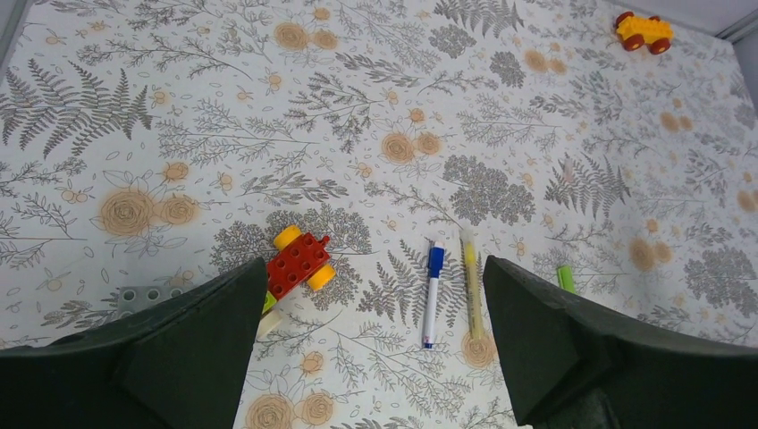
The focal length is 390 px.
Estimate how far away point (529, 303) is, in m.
0.104
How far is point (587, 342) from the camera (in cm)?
7.5
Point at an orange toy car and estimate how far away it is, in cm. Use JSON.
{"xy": [640, 31], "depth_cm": 63.6}
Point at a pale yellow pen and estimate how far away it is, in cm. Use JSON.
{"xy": [467, 236], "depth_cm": 44.1}
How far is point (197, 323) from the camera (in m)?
0.093
